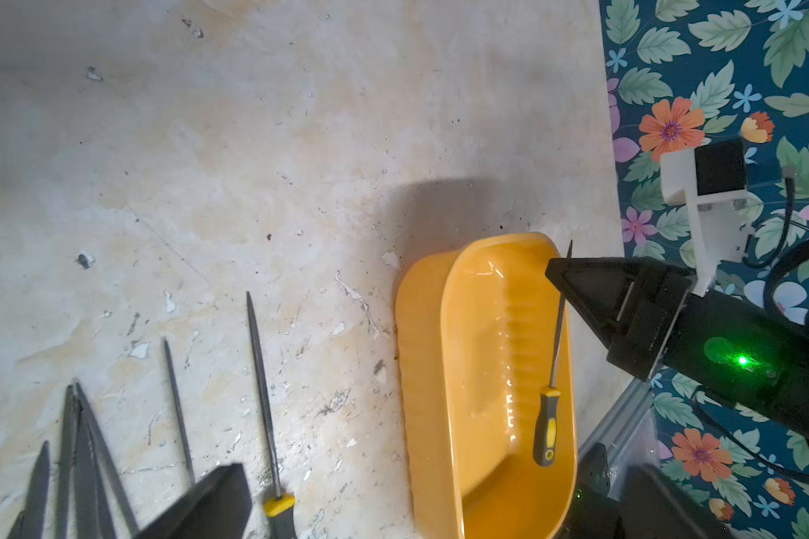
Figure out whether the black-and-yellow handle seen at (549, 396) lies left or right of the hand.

Confirmed: right.

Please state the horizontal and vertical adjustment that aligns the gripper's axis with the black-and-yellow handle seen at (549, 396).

Go 0.086 m right and 0.152 m down.

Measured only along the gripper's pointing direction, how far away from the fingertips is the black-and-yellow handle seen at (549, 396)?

Still 0.179 m.

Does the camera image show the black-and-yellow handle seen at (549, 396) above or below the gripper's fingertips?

The black-and-yellow handle seen at (549, 396) appears above the gripper's fingertips in the camera image.

